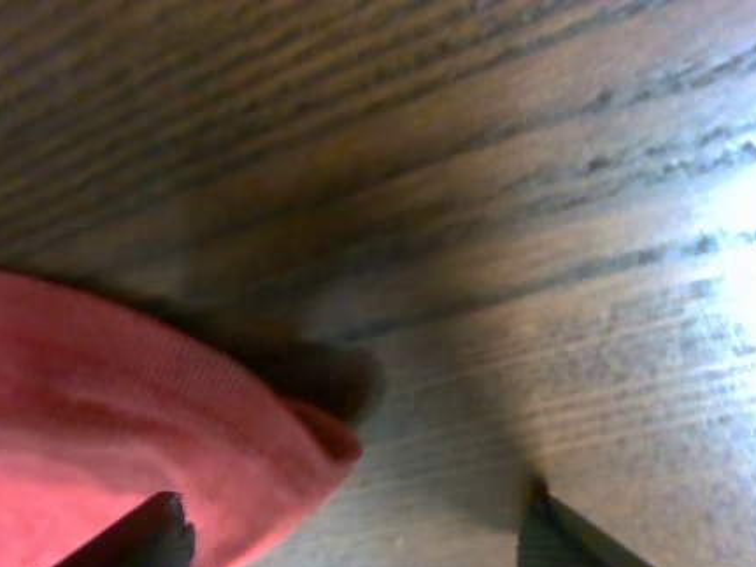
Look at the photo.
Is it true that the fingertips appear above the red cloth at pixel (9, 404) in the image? no
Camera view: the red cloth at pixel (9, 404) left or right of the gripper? left
